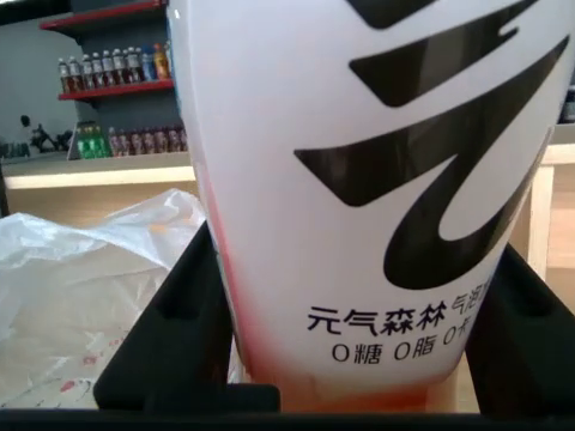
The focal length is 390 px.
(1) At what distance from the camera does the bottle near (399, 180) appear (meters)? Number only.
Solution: 0.054
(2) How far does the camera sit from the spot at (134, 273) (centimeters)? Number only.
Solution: 51.4
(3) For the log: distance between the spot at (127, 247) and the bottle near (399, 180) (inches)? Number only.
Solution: 13.6
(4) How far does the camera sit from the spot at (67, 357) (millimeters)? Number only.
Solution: 436
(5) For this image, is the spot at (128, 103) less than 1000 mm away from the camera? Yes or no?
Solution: no
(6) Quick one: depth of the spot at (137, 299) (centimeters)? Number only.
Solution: 52.0
